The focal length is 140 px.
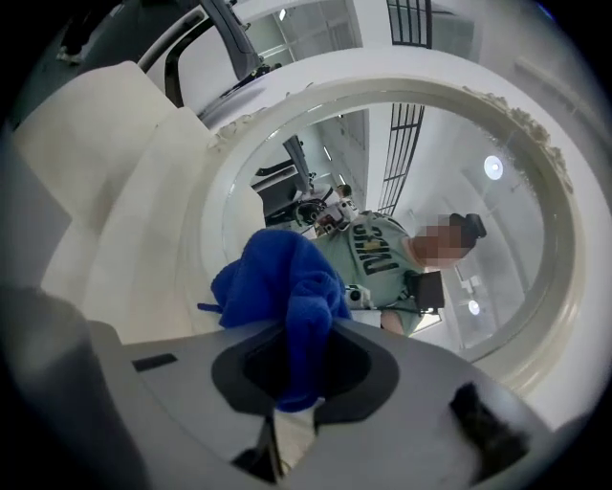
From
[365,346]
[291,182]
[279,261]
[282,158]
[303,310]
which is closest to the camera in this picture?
[365,346]

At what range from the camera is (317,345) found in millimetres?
80

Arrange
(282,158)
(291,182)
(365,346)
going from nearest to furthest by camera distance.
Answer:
(365,346) → (282,158) → (291,182)

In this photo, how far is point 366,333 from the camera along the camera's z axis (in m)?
0.07

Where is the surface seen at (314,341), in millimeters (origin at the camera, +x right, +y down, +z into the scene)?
(3, 60, 80)

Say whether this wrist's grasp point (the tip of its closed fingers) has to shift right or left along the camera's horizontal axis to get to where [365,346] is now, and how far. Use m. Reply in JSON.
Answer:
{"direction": "right", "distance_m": 0.034}

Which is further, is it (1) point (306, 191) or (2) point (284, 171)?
(1) point (306, 191)

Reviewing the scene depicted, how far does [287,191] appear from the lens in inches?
37.39

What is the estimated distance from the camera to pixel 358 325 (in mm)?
83

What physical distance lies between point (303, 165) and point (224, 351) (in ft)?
3.16

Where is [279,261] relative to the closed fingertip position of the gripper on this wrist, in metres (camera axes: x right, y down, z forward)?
(-0.016, -0.039, 0.005)

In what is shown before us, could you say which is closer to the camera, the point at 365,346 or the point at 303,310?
the point at 365,346

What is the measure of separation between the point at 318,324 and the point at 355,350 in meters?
0.03

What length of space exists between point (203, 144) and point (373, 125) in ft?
9.35

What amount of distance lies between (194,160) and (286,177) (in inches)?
24.82

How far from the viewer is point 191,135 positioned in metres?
0.27

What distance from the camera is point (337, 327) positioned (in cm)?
8.2

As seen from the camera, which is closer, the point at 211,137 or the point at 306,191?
the point at 211,137

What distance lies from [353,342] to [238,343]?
5.9 centimetres

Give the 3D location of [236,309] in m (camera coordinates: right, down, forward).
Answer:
(-0.058, 0.052, 0.103)

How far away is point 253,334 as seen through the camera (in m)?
0.07

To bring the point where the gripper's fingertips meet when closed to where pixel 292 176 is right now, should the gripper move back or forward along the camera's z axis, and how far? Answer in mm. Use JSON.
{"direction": "forward", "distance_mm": 744}

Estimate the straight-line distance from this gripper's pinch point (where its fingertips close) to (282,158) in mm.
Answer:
827

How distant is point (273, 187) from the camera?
880mm

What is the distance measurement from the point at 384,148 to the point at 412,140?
2.565 ft

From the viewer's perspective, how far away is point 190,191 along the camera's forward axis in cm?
24.0

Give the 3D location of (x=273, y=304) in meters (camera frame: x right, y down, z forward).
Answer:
(-0.027, 0.046, 0.104)
